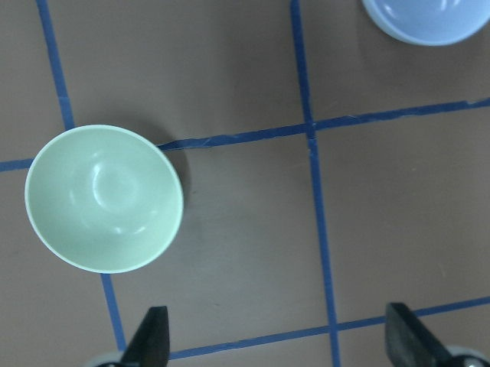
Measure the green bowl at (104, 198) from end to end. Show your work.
Real size ≈ 13.6 cm
Opposite edges: (32, 163), (174, 234)
Apparent size = √((174 - 32)² + (234 - 163)²) = 159 px
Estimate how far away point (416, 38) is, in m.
0.314
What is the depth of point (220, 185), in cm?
37.7
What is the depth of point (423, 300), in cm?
42.5
